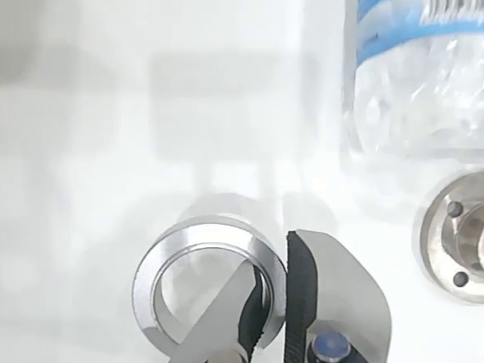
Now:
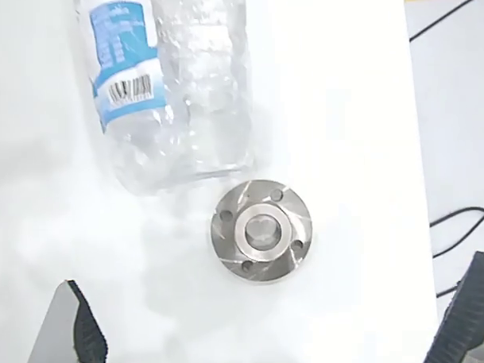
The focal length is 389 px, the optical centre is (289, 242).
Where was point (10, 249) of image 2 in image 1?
[159, 185]
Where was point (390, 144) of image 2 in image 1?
out of view
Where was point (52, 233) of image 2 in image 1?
[218, 178]
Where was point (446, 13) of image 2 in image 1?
out of view
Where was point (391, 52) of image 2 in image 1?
out of view
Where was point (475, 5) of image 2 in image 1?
out of view
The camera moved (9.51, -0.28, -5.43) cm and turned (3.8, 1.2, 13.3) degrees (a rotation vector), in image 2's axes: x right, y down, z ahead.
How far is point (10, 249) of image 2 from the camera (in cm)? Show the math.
In image 1: (159, 185)
Lens distortion: small
Without the rotation = (159, 185) rotated by (-3.8, -1.2, -13.3) degrees = (144, 243)
Shift in x = 144 − 10 = 134 px
Pixels from centre = 144 − 289 = -145 px
Depth = (focal length × move right − pixels from centre × move ahead) / shift = (389 × 9.51 − (-145) × (-5.43)) / 134 = (3699.39 − 787.35) / 134 = 2912.04 / 134 = 21.7 cm
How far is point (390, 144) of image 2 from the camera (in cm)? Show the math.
In image 1: out of view, so can't triangulate
Depth by eye ≈ 22.3 cm
